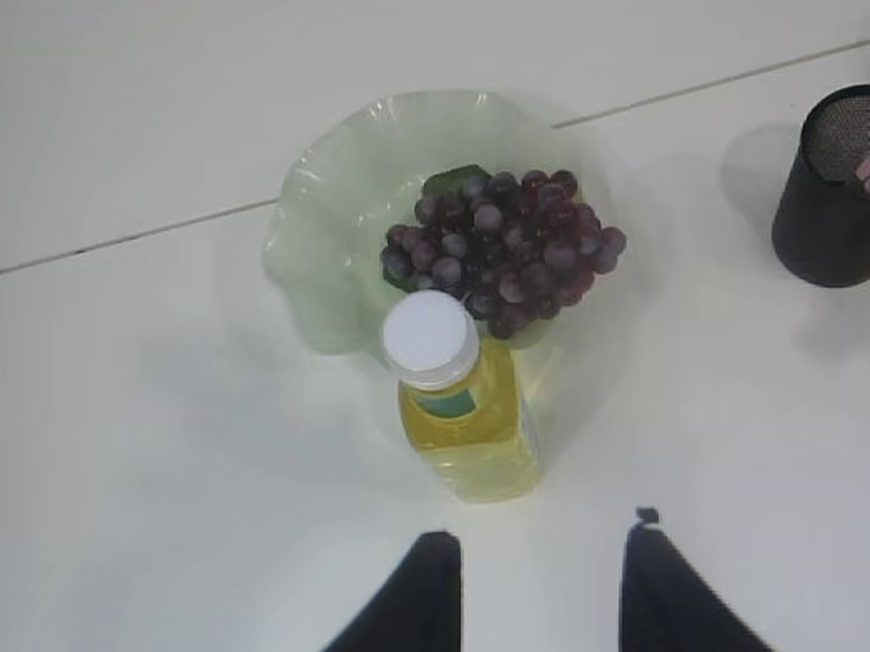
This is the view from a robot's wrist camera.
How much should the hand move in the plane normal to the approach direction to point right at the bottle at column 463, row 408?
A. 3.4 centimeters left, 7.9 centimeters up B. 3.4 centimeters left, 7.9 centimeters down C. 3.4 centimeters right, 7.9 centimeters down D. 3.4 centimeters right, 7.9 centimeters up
B. 3.4 centimeters left, 7.9 centimeters down
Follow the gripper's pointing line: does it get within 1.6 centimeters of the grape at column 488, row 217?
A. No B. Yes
A. No
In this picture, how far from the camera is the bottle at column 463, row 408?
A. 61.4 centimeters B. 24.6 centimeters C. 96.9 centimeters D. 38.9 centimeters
D. 38.9 centimeters
